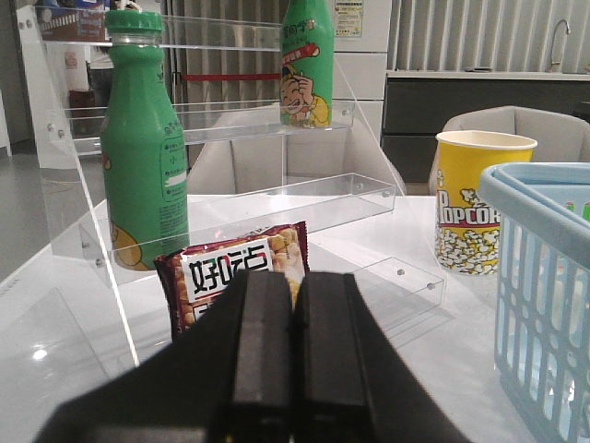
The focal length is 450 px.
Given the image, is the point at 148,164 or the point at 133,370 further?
the point at 148,164

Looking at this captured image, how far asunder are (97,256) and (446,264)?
450 millimetres

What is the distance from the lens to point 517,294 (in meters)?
0.354

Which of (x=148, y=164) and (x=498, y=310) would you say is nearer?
(x=148, y=164)

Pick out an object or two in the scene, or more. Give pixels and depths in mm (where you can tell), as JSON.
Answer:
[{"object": "popcorn cup", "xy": [475, 208], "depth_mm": 574}, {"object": "maroon cracker bag", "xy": [234, 271]}]

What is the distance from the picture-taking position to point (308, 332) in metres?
0.086

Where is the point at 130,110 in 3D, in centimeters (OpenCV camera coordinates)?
(-12.5, -6.9, 34.5)

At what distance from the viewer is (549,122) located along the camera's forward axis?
1.082m

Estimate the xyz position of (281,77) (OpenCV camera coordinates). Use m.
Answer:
(-0.017, -0.150, 0.549)

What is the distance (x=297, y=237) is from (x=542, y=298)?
0.652 feet

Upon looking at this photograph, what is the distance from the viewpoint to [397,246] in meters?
0.697

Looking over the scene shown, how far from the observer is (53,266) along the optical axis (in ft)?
2.018

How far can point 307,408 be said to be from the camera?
0.069 metres

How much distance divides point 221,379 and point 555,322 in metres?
0.303

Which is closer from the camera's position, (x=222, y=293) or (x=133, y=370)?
(x=133, y=370)

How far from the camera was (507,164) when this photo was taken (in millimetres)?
393

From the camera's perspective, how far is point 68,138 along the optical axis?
371mm
